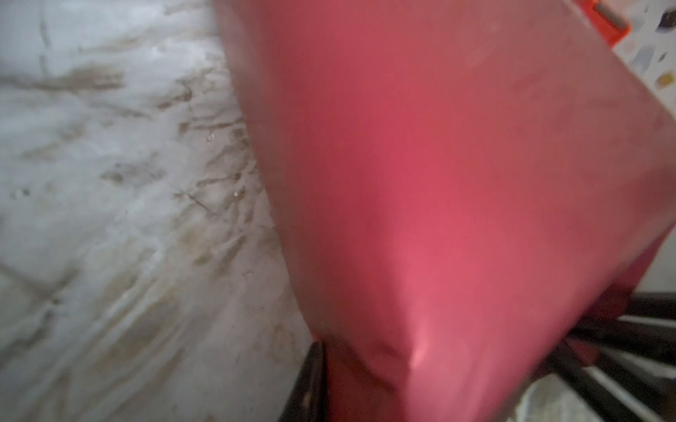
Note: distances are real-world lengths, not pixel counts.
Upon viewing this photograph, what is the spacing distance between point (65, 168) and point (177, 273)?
55 millimetres

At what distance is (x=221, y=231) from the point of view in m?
0.100

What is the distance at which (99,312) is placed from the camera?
0.261 ft

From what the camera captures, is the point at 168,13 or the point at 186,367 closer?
the point at 186,367

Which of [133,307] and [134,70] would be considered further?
[134,70]

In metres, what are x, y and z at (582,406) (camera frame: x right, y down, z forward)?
(0.146, 0.099, 0.137)

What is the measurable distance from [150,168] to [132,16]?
7.8cm

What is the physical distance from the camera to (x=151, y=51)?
0.369 ft

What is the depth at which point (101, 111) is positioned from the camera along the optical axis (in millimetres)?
98

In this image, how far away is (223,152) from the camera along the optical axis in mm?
110

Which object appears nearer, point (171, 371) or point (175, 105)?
point (171, 371)

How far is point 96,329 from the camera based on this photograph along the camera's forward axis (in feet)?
0.256

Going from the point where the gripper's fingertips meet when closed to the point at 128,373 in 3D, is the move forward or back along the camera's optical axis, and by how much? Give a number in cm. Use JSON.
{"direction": "back", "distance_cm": 1.7}

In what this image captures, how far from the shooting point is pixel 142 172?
9.6 centimetres

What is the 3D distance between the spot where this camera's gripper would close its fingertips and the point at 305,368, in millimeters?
19

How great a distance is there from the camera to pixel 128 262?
86mm

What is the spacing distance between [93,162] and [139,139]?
1.8 cm

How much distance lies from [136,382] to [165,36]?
0.468 ft

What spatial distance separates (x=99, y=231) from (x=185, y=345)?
5.0 cm

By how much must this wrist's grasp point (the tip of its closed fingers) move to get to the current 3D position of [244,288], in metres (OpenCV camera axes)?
(-0.035, -0.026, 0.002)

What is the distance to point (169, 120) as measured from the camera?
0.106 meters

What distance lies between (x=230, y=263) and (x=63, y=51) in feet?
0.362

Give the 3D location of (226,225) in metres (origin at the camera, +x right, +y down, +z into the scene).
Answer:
(-0.046, 0.001, 0.101)

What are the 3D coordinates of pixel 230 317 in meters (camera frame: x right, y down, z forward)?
(-0.040, 0.034, 0.092)
